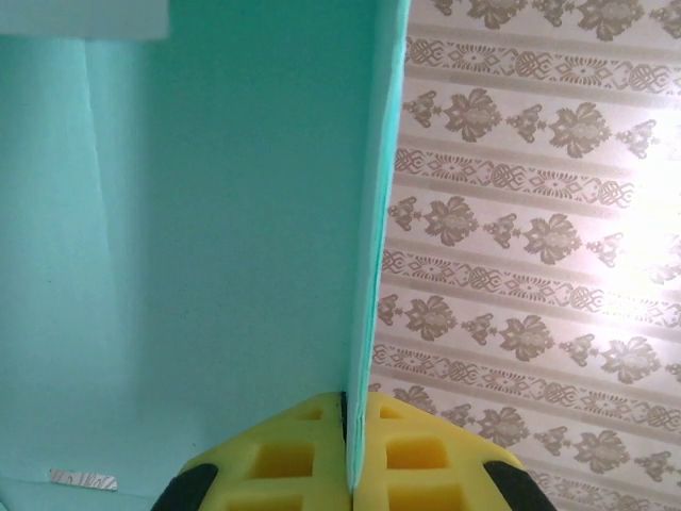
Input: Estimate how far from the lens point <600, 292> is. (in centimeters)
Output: 54.8
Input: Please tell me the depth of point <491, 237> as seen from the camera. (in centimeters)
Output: 56.4
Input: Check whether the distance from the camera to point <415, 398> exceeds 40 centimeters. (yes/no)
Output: Yes
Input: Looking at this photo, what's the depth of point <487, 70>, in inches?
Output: 20.9
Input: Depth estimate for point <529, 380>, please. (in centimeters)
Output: 58.4
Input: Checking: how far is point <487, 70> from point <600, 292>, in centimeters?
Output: 32.7
